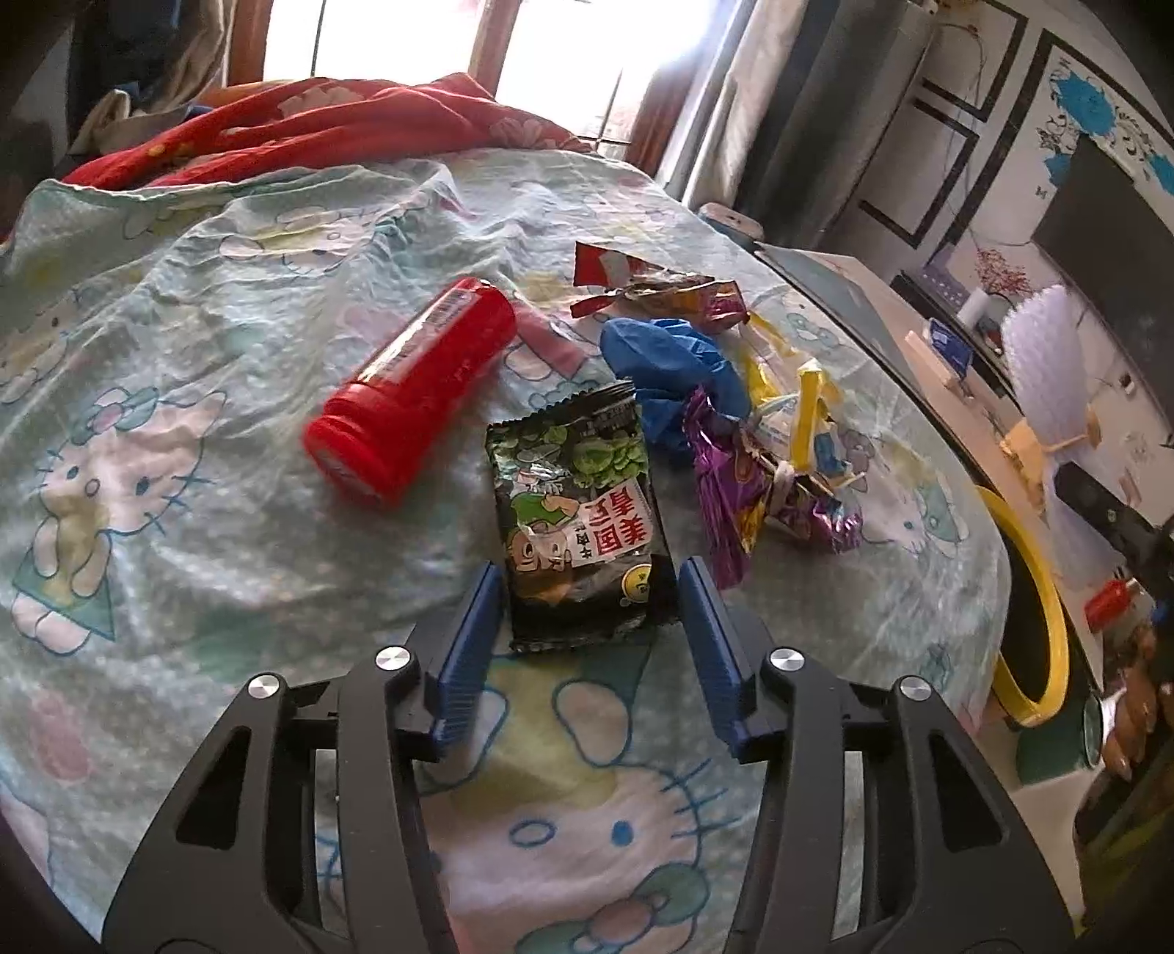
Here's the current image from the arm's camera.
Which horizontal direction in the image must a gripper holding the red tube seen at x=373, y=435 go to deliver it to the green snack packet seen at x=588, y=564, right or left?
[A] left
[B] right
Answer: [B]
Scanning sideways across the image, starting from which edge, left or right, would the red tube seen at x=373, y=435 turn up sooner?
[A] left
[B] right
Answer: [A]
